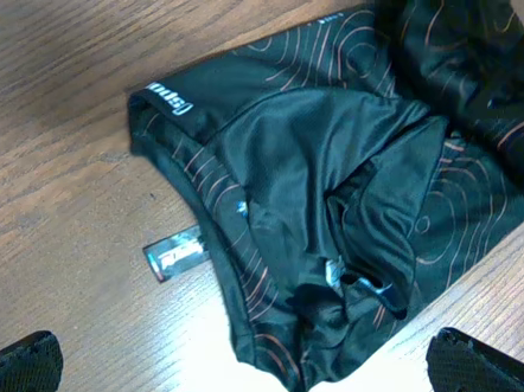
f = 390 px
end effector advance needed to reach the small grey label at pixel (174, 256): 19 centimetres
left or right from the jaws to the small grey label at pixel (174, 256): left
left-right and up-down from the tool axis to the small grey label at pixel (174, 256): 6 centimetres left, then 9 centimetres down
